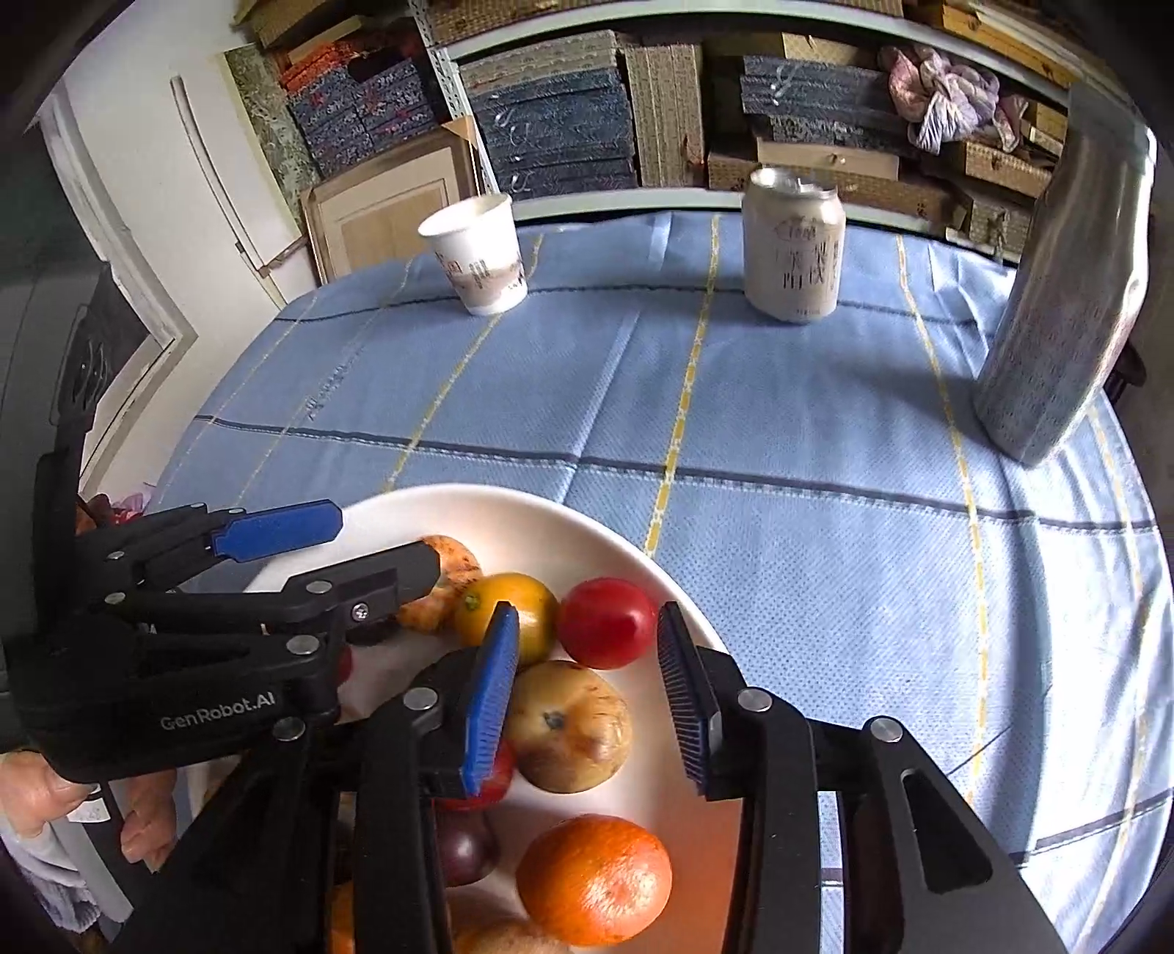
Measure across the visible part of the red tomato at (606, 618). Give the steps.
Physical size ≈ 3.1 cm
Edges: (596, 669), (615, 578)
Size in pixels = √((615 - 596)² + (669 - 578)²) = 93 px
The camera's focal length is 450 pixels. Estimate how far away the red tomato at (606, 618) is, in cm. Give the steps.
Distance from the camera = focal length × physical size / size in pixels = 450 × 3.1 / 93 = 15.0 cm
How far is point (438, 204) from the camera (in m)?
0.954
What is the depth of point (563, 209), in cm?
103.4
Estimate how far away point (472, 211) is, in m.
0.297
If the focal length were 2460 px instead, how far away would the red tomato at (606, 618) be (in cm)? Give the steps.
Distance from the camera = focal length × physical size / size in pixels = 2460 × 3.1 / 93 = 82.0 cm
